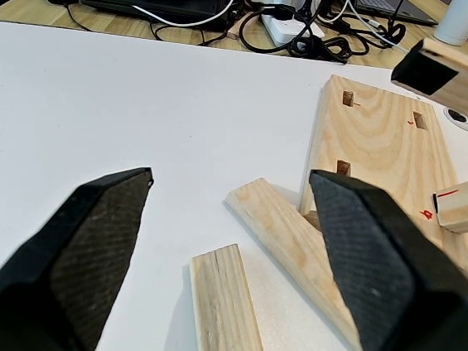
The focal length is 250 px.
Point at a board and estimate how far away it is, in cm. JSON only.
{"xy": [226, 323], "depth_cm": 14.7}
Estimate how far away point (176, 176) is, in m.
0.24
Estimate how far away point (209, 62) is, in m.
0.38
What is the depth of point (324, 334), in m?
0.17
